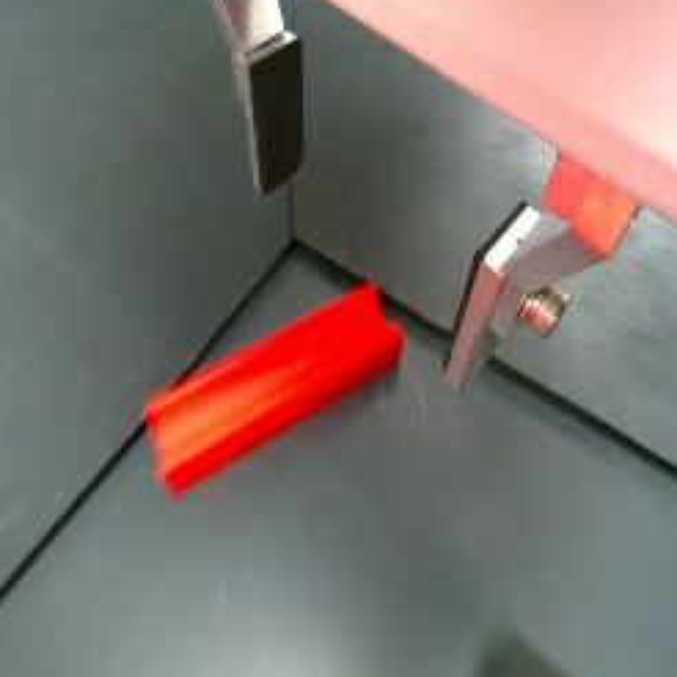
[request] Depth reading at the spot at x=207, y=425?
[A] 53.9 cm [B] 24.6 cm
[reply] B
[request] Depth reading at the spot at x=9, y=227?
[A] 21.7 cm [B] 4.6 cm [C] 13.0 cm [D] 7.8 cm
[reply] A
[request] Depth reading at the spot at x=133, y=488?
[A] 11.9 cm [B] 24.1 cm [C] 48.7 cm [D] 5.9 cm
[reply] B
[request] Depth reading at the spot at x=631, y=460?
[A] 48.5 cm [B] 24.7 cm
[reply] B
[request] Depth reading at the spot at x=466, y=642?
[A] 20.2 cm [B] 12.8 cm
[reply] A
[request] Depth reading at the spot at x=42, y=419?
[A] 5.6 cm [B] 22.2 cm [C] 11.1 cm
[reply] B
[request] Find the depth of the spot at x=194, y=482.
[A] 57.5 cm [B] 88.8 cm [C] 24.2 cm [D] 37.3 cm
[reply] C
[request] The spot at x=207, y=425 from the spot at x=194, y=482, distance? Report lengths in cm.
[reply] 2.5 cm
